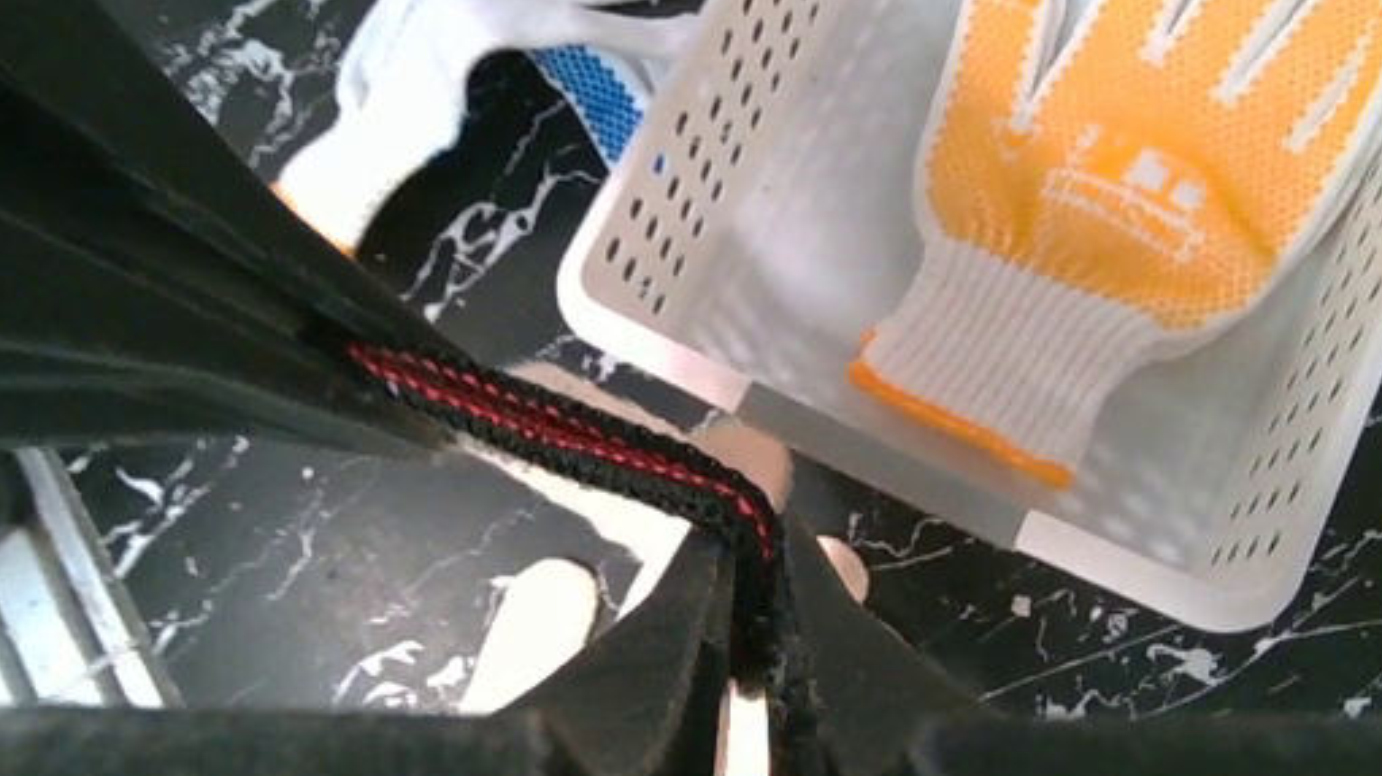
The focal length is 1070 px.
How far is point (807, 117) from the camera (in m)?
0.39
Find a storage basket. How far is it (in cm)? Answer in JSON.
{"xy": [734, 263], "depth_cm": 38.0}
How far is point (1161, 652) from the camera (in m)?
0.33
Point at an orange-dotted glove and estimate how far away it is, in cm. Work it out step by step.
Position in the image: (1112, 201)
Opposite edges: (945, 75), (1309, 242)
Span in the image = √((1309 - 945)² + (242 - 75)²) = 400 px
True span ≈ 13.2 cm
Depth = focal length × true span / span in the image = 1070 × 13.2 / 400 = 35.3 cm
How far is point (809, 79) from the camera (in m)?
0.39
